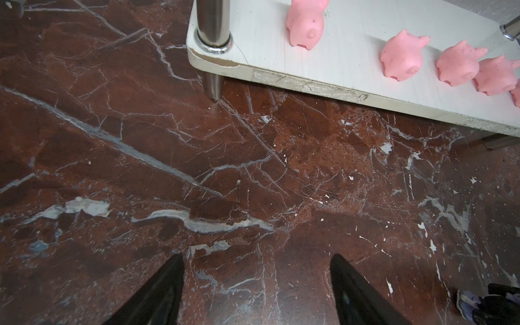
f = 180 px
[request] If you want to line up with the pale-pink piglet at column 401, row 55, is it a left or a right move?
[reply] right
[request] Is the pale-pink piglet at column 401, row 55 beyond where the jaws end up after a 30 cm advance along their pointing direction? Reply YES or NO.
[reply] NO
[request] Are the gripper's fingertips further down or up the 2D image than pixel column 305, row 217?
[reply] down
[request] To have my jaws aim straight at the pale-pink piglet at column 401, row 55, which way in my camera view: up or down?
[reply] up
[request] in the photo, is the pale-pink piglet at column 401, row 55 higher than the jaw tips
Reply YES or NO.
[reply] YES
